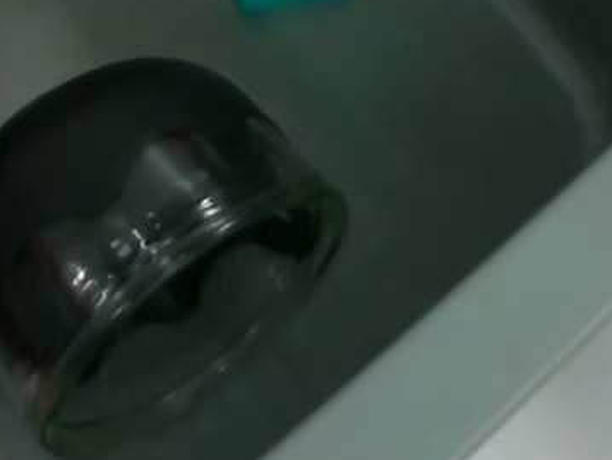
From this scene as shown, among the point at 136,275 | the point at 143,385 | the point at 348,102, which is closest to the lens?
the point at 136,275

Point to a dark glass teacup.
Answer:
(151, 273)

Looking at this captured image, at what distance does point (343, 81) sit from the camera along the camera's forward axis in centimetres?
27.0

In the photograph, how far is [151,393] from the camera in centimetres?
23.0

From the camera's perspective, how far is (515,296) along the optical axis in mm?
88

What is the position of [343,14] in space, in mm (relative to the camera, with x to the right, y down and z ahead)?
(10, -57, 278)

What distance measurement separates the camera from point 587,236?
9.1 centimetres

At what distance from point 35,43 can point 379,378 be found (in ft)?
0.675

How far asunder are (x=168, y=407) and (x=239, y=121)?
7.2 cm

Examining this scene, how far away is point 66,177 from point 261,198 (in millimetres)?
35

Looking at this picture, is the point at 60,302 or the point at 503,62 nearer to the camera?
the point at 60,302

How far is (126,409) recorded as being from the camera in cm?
22.5

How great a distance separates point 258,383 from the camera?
0.237m

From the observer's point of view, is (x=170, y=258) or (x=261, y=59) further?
(x=261, y=59)

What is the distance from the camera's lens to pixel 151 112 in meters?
0.187

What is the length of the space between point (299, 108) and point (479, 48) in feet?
0.168

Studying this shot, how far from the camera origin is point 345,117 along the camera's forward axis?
0.266 meters

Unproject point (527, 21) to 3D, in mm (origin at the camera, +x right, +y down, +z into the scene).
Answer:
(58, -55, 281)
